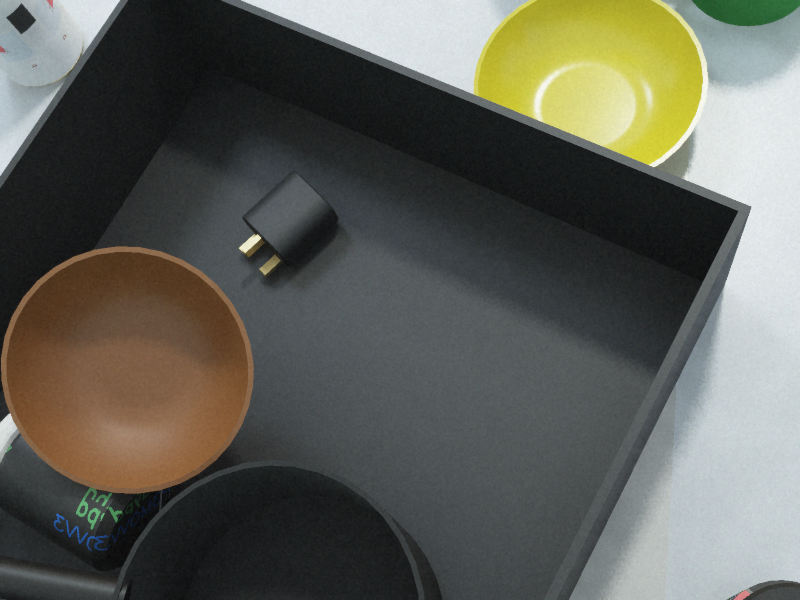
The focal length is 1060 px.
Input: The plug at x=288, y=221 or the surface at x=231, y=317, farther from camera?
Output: the plug at x=288, y=221
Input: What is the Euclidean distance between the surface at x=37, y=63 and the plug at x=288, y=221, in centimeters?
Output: 24.1 centimetres
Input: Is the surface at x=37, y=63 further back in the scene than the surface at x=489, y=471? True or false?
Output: true
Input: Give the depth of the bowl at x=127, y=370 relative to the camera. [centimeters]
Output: 63.0 centimetres
